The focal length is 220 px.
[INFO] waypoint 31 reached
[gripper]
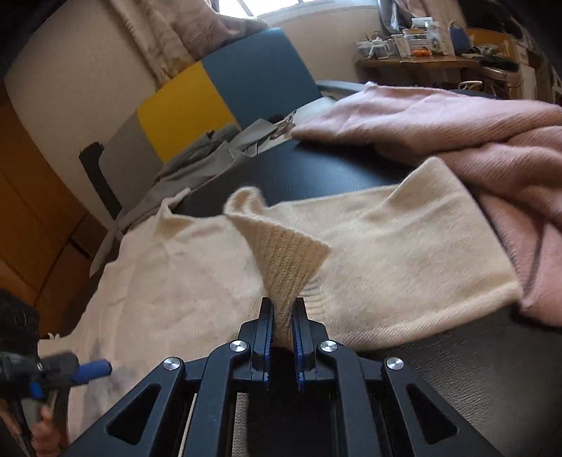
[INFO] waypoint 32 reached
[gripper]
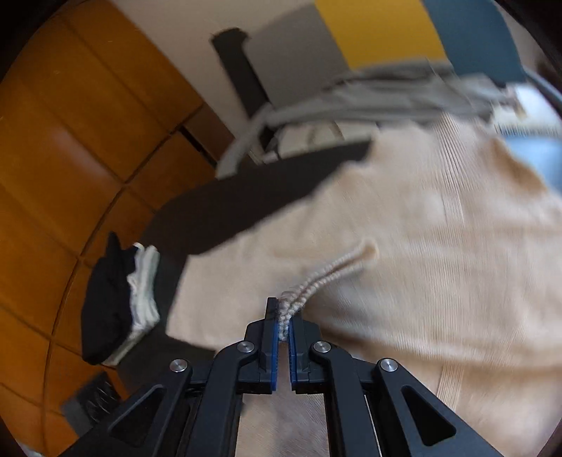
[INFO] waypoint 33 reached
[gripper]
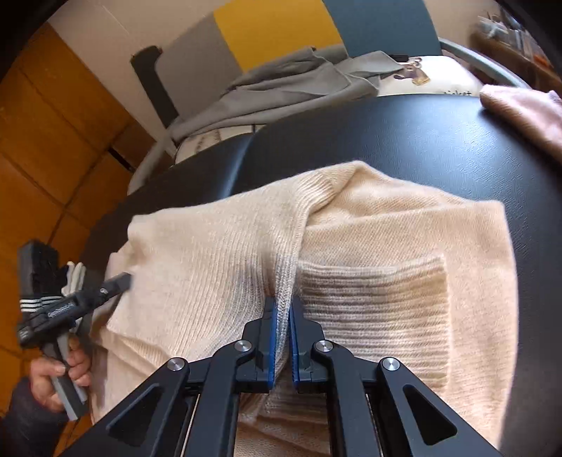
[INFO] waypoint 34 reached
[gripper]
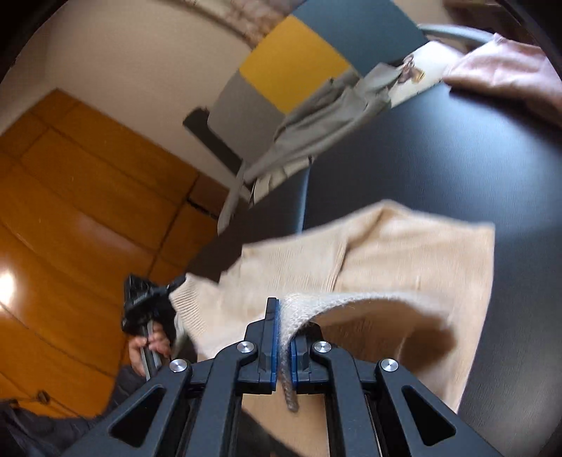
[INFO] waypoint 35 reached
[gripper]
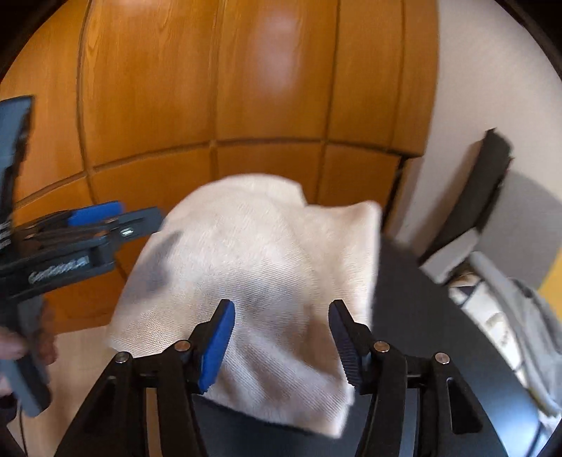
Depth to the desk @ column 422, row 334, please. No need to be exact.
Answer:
311 millimeters.
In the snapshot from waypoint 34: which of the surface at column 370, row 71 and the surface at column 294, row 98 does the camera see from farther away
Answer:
The surface at column 294, row 98.
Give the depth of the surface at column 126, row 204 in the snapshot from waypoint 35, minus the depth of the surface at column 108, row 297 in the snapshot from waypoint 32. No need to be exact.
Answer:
200 millimeters.
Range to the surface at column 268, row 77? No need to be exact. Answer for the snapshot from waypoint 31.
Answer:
693 millimeters.
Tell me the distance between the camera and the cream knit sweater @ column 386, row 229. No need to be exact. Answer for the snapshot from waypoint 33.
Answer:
115 millimeters.
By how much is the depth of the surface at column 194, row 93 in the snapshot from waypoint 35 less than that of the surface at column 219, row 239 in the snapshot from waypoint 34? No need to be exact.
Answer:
310 millimeters.
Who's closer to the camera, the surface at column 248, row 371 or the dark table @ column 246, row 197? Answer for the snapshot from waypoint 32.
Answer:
The surface at column 248, row 371.
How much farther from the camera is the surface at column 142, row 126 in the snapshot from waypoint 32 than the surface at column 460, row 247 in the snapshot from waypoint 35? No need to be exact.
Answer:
231 millimeters.
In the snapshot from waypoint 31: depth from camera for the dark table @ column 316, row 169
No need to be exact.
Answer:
277 millimeters.
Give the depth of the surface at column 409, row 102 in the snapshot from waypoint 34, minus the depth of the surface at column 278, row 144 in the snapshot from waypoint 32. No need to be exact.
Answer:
-374 millimeters.
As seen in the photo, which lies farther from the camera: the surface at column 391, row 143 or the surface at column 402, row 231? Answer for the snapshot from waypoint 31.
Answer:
The surface at column 391, row 143.
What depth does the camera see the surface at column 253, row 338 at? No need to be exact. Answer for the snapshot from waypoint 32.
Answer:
89 millimeters.
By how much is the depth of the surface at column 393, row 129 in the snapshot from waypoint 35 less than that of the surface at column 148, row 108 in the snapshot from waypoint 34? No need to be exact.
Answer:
310 millimeters.
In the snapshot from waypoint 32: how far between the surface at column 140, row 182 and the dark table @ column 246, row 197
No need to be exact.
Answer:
768 millimeters.
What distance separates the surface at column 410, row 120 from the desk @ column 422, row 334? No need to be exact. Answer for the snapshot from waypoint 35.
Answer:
977 millimeters.
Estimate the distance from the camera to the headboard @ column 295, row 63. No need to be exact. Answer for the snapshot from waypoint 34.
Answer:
653 millimeters.
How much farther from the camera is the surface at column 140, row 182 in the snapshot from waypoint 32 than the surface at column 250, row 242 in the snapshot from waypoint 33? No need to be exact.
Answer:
686 millimeters.
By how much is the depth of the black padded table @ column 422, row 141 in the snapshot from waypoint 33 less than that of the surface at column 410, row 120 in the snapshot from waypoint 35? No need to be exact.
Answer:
614 millimeters.
